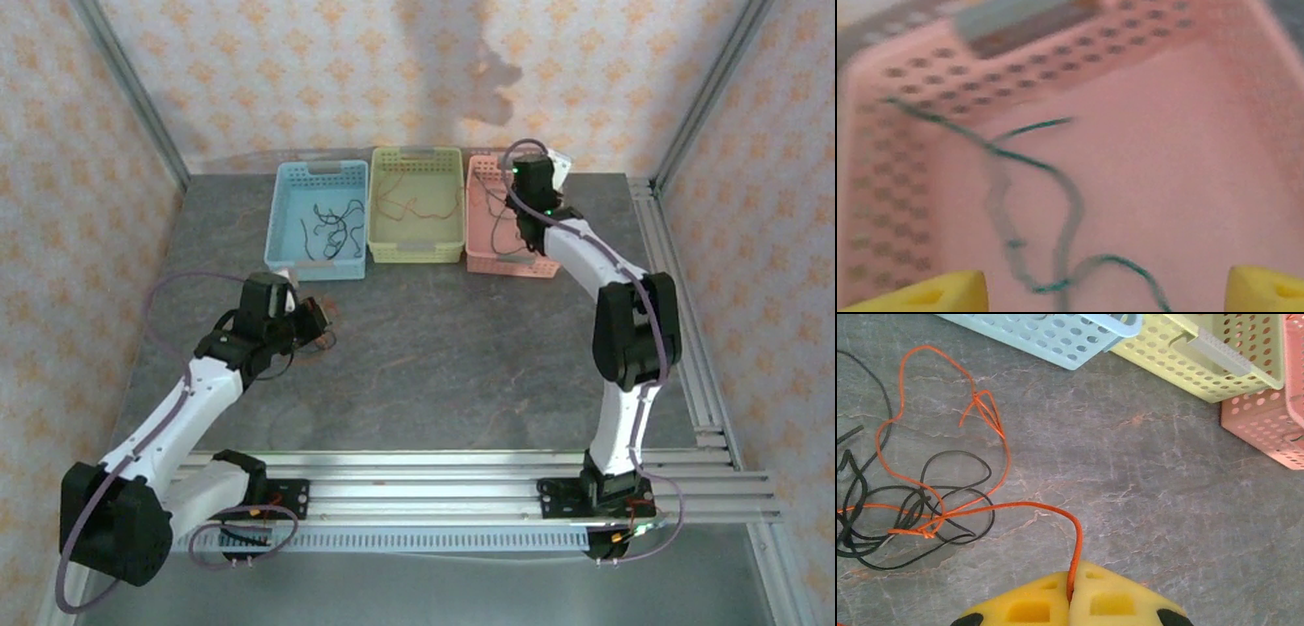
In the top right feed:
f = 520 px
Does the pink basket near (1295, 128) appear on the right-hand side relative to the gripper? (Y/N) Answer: Y.
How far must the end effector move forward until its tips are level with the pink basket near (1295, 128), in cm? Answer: Roughly 12.7 cm.
